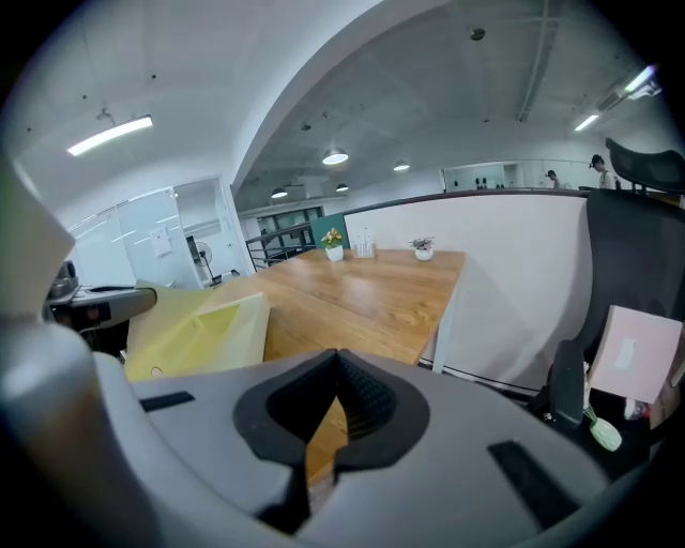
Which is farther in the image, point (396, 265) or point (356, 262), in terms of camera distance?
point (356, 262)

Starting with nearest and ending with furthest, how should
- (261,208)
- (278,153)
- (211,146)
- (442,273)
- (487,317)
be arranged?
(442,273) → (487,317) → (211,146) → (278,153) → (261,208)

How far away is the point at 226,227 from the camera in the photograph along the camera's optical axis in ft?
10.379

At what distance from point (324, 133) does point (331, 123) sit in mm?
380

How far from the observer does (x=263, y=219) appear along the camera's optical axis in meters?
5.086

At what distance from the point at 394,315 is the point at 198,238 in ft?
18.181

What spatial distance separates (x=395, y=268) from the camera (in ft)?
1.770

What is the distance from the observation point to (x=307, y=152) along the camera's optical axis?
4028mm

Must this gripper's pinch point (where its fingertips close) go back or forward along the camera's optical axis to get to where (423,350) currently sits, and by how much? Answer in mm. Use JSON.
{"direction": "forward", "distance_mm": 121}

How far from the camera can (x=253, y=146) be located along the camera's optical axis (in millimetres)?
1608

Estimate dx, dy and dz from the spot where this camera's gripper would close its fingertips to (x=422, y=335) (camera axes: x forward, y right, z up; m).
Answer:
(0.139, 0.145, -0.057)

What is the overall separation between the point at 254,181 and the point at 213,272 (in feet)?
10.612

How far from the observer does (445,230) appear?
0.553 metres

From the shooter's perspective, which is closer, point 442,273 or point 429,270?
point 442,273

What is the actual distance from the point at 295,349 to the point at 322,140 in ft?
15.893

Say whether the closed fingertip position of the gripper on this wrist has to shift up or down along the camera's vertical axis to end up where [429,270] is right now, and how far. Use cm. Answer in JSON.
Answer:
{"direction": "up", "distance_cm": 5.3}

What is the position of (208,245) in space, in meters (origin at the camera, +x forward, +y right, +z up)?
(3.994, -3.922, 0.732)

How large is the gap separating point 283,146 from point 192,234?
11.584 ft

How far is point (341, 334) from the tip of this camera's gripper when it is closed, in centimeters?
20.3

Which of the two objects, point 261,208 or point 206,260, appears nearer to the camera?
point 206,260

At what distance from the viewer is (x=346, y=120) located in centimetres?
287.5

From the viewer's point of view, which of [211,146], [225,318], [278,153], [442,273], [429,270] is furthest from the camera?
[278,153]

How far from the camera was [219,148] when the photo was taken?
7.322 ft

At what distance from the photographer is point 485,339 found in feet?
1.827

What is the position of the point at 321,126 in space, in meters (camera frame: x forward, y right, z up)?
(2.962, -0.426, 3.277)

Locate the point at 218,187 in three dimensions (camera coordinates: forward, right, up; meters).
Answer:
(2.640, -2.486, 1.691)

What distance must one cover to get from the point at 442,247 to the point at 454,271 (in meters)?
0.209
